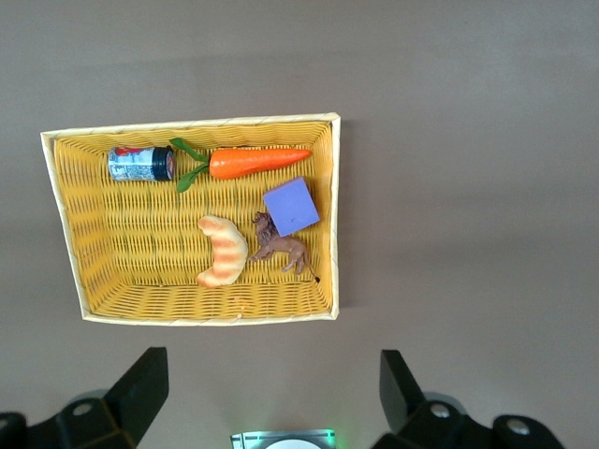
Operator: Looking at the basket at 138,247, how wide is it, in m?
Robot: about 0.38 m
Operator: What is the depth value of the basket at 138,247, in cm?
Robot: about 57 cm
